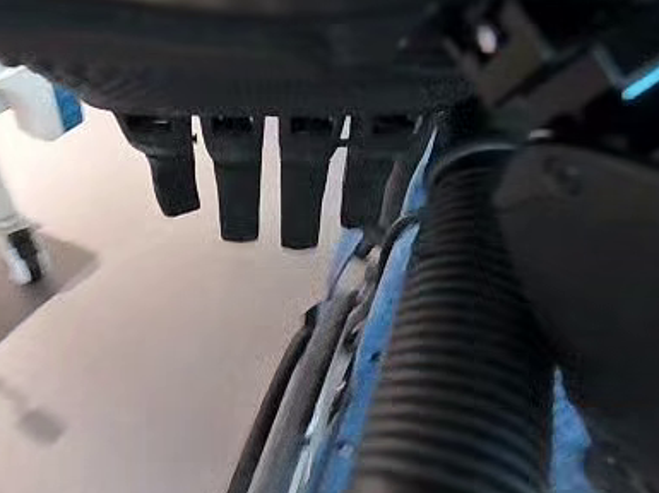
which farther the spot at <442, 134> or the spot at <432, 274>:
the spot at <442, 134>
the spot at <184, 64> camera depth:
0.065 metres
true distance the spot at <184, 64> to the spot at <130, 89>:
0.013 metres
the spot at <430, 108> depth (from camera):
0.084 metres
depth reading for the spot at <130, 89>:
0.073 metres
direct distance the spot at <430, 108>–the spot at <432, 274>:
0.029 metres
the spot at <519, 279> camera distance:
0.068 metres
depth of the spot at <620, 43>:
0.053 metres
